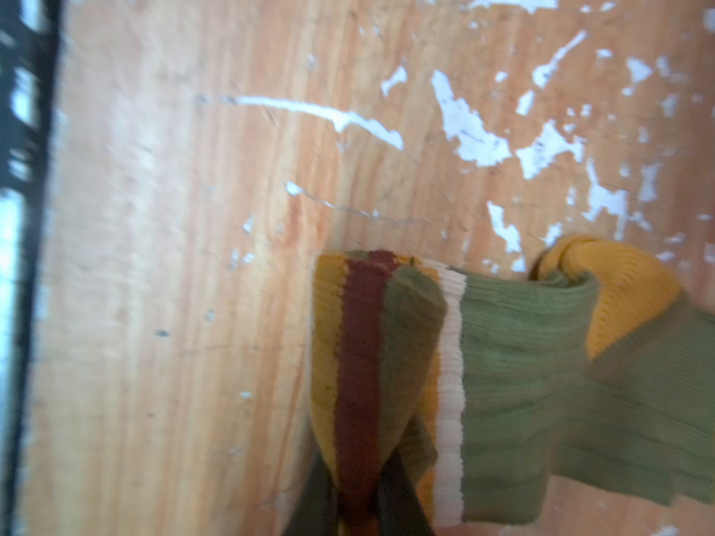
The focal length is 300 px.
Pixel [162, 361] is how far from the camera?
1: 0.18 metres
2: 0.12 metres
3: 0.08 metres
3
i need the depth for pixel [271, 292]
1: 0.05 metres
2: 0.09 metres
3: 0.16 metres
2
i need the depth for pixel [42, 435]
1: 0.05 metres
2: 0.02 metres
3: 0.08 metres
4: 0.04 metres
3
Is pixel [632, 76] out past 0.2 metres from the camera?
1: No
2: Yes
1
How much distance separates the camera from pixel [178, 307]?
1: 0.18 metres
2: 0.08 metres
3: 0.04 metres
2
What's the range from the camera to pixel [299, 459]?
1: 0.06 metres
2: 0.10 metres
2
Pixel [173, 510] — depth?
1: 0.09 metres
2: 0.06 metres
1
